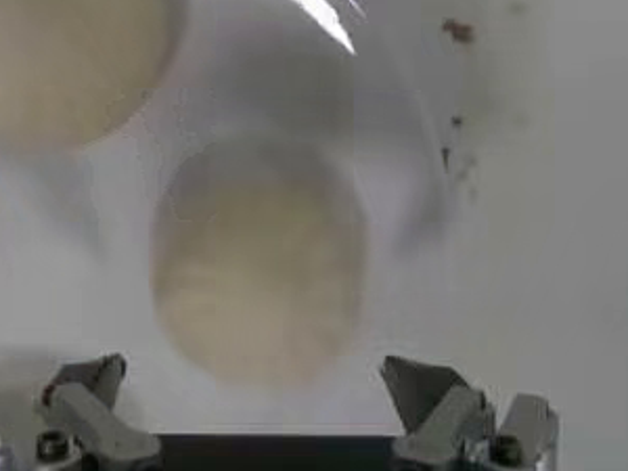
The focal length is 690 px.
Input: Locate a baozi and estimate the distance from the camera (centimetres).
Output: (x=258, y=254), 27 centimeters
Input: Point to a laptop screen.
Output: I'd need a view that shows the laptop screen, and this one doesn't.
